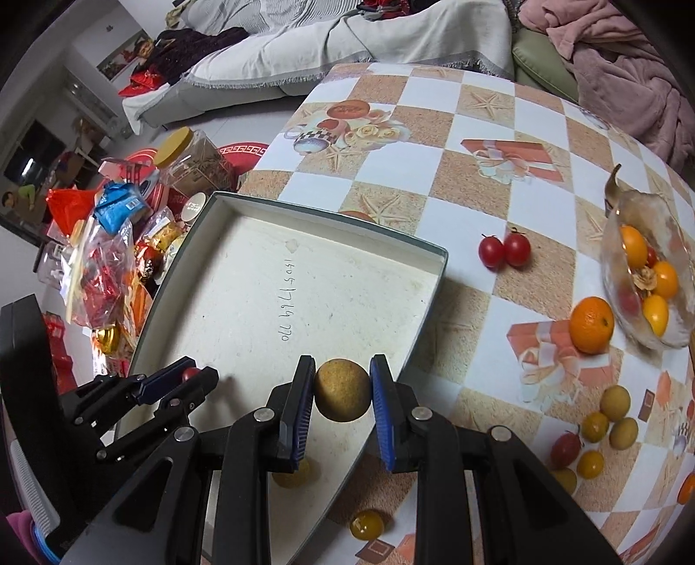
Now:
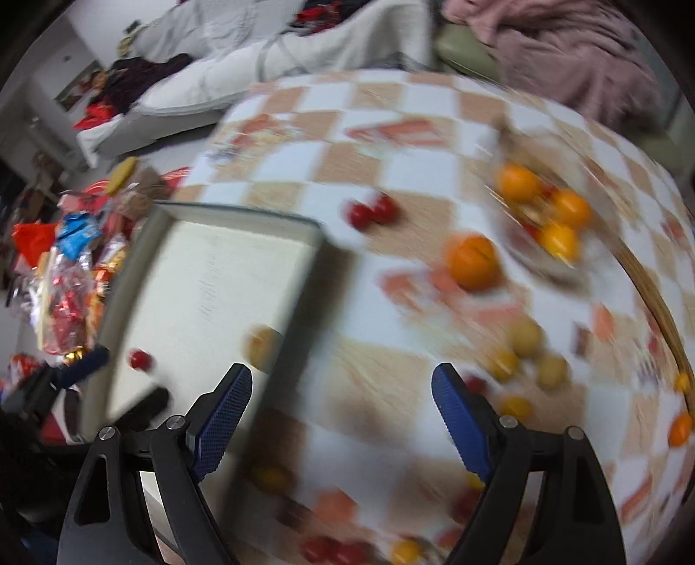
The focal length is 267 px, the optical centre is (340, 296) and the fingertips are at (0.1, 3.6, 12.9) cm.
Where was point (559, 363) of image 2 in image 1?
[634, 427]
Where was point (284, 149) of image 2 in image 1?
[390, 147]
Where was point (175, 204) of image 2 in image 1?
[243, 197]
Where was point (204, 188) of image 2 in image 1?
[286, 176]
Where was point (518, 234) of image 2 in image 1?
[628, 300]
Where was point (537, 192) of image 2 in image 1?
[645, 259]
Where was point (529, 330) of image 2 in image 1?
[623, 397]
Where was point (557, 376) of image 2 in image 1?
[629, 438]
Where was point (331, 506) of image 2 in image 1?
[412, 542]
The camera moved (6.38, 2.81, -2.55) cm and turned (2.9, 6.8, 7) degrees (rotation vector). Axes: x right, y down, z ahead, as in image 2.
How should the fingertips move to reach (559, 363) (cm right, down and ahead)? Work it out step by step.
In image 1: (634, 427)
Lens distortion: too large to triangulate
Estimated depth ≈ 12.1 cm
Right of the camera ≈ 13.6 cm
Down from the camera ≈ 4.1 cm
From the fingertips = (right, down, depth) − fingertips = (13.6, 4.1, 12.1) − (0.1, 3.6, 12.9) = (13.5, 0.5, -0.8) cm
Would closing now pinch that exact spot? no
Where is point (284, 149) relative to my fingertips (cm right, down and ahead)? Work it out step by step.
In image 1: (390, 147)
Lens distortion: too large to triangulate
Estimated depth ≈ 25.3 cm
Right of the camera ≈ -6.1 cm
Down from the camera ≈ -15.9 cm
From the fingertips = (right, down, depth) − fingertips = (-6.1, -15.9, 25.3) − (0.1, 3.6, 12.9) = (-6.2, -19.5, 12.4) cm
Would closing now pinch that exact spot? no
